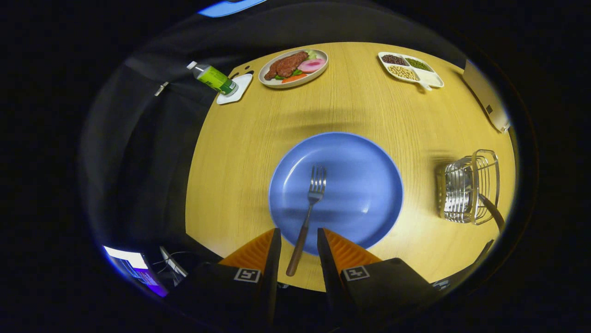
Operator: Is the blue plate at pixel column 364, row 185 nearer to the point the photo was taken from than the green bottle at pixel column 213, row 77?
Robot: Yep.
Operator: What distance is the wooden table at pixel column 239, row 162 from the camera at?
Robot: ~322 mm.
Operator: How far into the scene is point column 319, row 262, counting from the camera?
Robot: ~222 mm.
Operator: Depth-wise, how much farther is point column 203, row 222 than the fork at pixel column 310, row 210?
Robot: ~111 mm.
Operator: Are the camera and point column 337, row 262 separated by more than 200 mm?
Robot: Nope.
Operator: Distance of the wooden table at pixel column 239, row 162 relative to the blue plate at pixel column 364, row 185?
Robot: ~261 mm.
